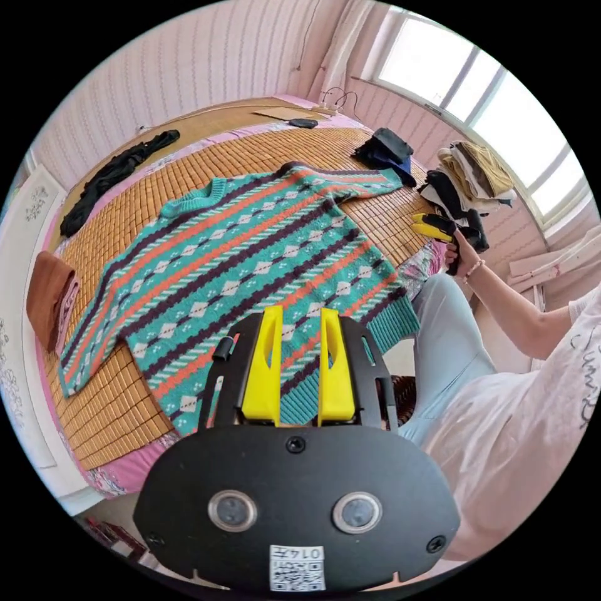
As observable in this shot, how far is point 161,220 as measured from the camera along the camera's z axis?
0.32 metres

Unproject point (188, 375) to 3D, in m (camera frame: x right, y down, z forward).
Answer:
(-0.195, 0.117, 0.250)

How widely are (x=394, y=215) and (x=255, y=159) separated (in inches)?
19.68

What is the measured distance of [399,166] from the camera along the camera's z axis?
499 millimetres

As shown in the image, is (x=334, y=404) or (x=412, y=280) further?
(x=412, y=280)

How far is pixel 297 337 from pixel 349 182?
52.7 centimetres

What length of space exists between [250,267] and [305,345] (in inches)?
7.09

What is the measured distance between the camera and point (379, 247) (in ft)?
1.36

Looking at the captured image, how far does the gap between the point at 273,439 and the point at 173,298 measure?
13.48 inches

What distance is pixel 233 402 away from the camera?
0.204 feet

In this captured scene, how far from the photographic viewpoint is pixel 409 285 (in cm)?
40.9

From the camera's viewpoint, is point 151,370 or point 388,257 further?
point 388,257

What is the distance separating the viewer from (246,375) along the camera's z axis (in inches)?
2.91

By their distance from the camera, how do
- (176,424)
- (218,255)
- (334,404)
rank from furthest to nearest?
(218,255) > (176,424) > (334,404)

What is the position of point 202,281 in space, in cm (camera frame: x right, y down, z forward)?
(-19.3, -5.0, 30.5)

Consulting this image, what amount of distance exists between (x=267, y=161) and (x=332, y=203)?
0.31 m

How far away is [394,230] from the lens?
1.465ft

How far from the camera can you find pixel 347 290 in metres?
0.34

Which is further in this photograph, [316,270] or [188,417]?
[316,270]

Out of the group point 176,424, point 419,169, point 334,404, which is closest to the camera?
point 334,404

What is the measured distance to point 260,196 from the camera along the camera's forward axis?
0.39 metres

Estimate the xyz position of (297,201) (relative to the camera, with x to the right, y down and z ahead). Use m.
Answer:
(-0.014, -0.260, 0.391)

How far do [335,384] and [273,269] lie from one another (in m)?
0.29
